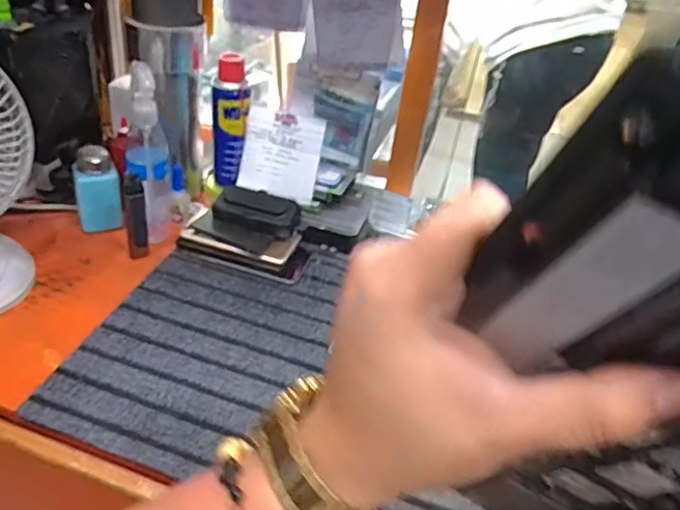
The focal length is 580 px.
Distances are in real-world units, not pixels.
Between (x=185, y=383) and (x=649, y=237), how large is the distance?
0.48 m

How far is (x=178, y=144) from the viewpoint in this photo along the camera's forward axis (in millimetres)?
757

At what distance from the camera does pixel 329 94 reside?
0.68 metres

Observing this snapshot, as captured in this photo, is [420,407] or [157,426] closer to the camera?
[420,407]

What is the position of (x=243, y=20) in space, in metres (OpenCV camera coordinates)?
(-0.121, -0.293, 0.722)

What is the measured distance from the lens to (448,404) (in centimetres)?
20.4

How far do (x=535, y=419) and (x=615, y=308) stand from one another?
46 millimetres

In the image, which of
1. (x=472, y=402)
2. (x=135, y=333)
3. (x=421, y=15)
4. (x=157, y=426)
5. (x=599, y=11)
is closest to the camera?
(x=472, y=402)

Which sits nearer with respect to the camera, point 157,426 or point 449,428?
point 449,428

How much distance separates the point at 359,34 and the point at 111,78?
37.3 centimetres

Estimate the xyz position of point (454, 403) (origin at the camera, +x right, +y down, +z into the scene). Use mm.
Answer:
(39, 51, 203)

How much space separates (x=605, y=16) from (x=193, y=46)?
1.15m

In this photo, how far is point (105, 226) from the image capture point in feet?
2.41

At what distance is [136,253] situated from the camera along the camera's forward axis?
711mm

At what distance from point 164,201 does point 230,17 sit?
24.6 centimetres

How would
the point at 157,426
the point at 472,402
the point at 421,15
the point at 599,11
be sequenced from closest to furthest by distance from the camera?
the point at 472,402 → the point at 157,426 → the point at 421,15 → the point at 599,11

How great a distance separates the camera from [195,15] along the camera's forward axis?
698 millimetres

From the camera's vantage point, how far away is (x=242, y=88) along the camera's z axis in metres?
0.72

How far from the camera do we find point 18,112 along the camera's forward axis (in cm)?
54.5

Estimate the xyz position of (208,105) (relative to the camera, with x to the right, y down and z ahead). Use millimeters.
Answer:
(-177, -202, 778)

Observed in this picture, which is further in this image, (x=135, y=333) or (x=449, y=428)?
(x=135, y=333)

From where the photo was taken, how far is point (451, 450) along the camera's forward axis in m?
0.21

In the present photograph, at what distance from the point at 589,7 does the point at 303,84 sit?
0.98m
